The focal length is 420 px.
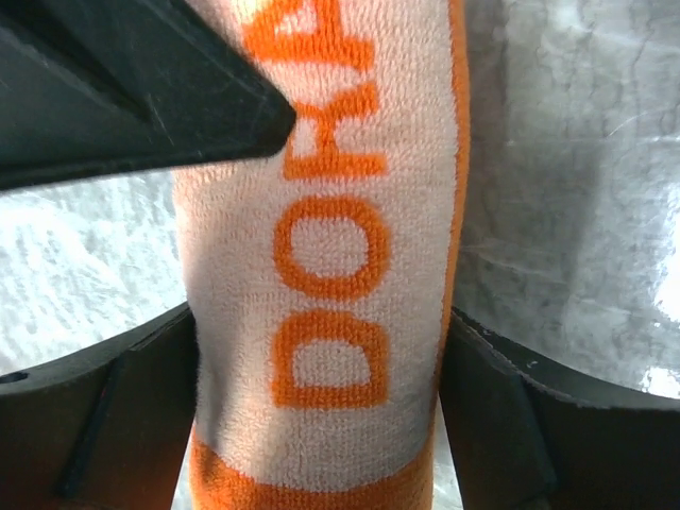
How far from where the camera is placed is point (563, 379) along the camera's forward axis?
80mm

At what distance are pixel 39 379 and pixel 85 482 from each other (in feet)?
0.069

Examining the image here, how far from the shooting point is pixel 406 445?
4.27 inches

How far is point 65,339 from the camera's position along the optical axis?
11.41 inches

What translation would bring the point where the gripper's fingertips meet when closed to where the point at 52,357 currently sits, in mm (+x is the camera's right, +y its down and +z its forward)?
(-206, 56, 156)

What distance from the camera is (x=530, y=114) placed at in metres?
0.127

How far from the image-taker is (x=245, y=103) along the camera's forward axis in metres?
0.094

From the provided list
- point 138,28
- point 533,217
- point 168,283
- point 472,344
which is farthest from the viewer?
point 168,283

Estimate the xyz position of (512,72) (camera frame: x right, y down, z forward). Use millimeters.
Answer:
(53, -57, 126)

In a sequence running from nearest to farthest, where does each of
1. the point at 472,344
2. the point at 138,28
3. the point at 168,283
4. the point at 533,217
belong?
the point at 138,28, the point at 472,344, the point at 533,217, the point at 168,283

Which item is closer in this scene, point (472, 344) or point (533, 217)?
point (472, 344)

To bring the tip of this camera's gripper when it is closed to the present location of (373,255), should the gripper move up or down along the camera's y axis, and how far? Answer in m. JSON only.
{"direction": "up", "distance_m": 0.018}

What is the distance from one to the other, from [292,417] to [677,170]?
0.123 meters

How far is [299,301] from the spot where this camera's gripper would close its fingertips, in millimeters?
55

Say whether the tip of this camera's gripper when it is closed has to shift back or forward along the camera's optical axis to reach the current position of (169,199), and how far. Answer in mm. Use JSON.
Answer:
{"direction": "forward", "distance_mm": 58}

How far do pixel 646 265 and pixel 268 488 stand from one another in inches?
4.90

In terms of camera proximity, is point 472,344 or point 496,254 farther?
point 496,254

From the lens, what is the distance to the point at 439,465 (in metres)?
0.174

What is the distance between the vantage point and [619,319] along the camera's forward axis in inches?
5.10

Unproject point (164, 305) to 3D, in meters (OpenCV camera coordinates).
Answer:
(-0.097, 0.026, 0.230)

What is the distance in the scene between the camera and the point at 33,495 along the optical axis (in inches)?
2.63

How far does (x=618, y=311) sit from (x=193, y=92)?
136 mm

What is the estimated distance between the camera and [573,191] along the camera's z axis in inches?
4.99

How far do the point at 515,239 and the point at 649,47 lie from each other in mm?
62

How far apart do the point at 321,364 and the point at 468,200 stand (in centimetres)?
7.8

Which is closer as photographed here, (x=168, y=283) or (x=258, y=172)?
(x=258, y=172)

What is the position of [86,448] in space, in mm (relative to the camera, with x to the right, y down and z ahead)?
(-46, 35, 76)
